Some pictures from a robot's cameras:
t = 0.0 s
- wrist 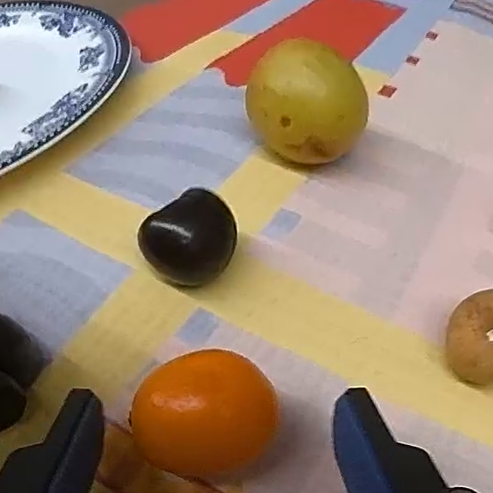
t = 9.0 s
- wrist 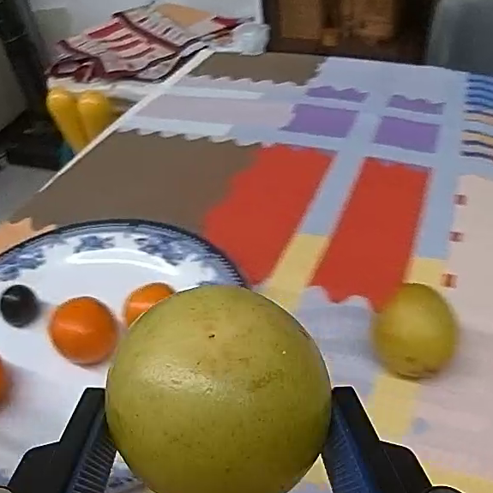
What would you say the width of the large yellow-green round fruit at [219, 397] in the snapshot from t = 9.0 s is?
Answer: approx. 4.5cm
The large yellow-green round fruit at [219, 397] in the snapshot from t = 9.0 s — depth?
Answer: approx. 9.3cm
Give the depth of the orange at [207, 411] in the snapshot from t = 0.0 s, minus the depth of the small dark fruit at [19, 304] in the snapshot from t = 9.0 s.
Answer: -21.0cm
